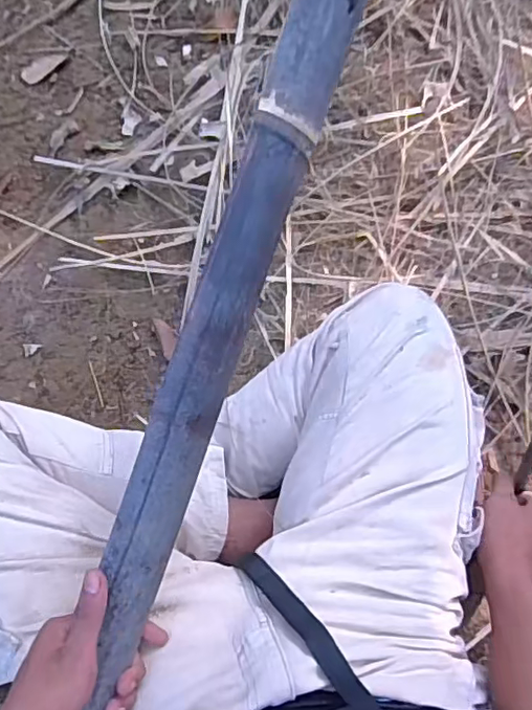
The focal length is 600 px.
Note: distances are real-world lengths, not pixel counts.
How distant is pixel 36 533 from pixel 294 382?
0.303m

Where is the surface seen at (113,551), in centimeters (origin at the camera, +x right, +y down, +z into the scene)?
(-11.1, 14.4, 40.8)

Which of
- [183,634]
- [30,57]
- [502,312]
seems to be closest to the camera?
[183,634]

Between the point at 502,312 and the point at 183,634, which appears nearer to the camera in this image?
the point at 183,634

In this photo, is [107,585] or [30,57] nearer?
[107,585]

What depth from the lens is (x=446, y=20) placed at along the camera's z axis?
89.7 centimetres

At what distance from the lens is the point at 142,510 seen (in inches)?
16.32

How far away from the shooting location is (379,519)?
1.682ft

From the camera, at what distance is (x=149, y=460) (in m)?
0.417

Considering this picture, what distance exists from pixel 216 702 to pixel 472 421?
0.362 metres

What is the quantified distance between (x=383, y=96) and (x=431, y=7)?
0.142m

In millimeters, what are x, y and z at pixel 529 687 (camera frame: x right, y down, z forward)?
(200, 257, 435)

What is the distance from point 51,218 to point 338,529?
59.0 centimetres

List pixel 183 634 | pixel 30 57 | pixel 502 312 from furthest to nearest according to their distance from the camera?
pixel 30 57 > pixel 502 312 > pixel 183 634

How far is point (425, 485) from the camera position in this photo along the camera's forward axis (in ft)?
1.727

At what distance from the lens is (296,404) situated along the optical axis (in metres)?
0.639

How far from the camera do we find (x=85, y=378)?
2.571 feet

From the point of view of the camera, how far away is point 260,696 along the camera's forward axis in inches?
14.88

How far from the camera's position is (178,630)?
44.9cm

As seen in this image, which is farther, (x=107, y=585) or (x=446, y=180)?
(x=446, y=180)

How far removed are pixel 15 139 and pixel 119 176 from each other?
166mm

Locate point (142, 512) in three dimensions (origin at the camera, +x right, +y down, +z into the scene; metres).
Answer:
(-0.090, 0.117, 0.415)

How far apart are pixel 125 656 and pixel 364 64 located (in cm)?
80.5
